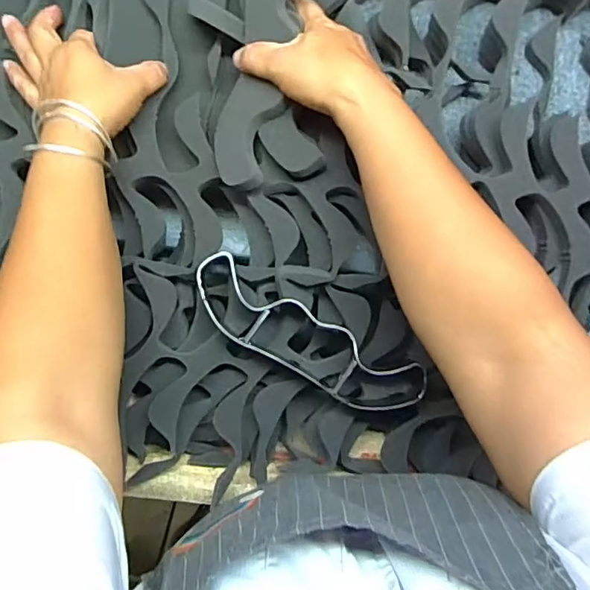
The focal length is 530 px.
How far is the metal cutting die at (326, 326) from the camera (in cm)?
43.8
